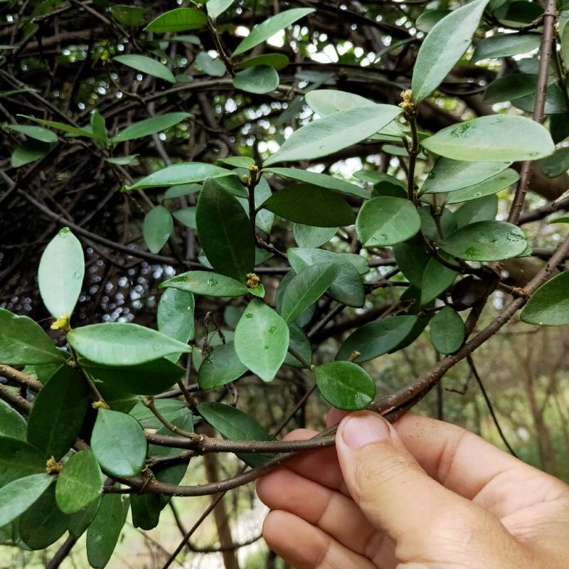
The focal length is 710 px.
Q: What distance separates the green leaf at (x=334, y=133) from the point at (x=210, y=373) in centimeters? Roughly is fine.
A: Approximately 10cm
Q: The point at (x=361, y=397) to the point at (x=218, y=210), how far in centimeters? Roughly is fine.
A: Approximately 9cm
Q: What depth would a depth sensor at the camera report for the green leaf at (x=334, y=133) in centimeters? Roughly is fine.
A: Approximately 23cm
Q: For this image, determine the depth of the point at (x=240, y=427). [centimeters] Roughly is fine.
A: Approximately 28cm
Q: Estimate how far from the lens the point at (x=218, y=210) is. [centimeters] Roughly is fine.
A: Approximately 26cm
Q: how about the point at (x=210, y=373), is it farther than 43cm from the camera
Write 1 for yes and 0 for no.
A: 0
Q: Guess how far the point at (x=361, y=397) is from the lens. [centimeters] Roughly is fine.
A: Approximately 26cm
